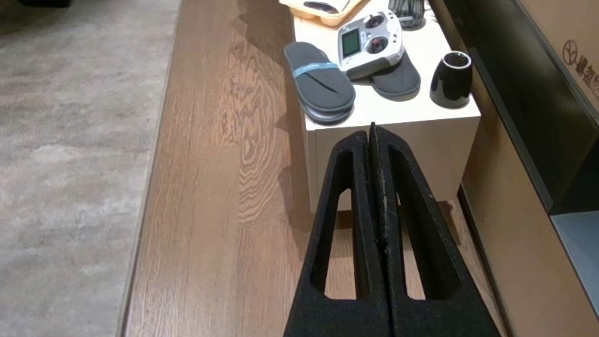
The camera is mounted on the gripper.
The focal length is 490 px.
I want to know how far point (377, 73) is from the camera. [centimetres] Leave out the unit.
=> 110.0
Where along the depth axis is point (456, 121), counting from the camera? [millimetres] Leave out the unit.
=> 1053
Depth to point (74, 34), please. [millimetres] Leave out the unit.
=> 1995
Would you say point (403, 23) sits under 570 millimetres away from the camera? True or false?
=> False
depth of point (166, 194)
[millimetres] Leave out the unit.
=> 1438
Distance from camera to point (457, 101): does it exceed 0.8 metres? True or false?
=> True
